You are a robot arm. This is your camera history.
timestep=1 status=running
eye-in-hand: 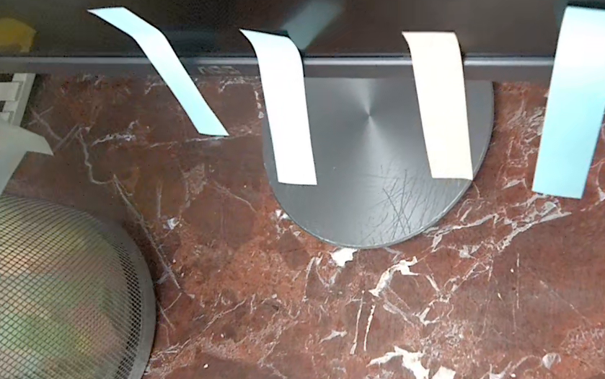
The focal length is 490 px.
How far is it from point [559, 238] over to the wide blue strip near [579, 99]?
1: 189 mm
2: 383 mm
1
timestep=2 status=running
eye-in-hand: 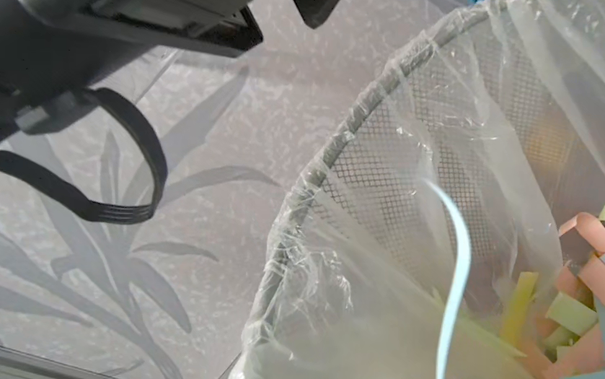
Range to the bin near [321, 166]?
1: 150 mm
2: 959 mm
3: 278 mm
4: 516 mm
3
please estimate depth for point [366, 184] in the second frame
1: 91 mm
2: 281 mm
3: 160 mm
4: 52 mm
2
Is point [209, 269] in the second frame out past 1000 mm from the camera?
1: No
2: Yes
1
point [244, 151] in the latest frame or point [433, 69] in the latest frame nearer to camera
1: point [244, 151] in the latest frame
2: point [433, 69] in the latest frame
2
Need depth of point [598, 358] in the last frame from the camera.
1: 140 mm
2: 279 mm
2
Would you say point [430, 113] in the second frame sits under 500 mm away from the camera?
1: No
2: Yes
2
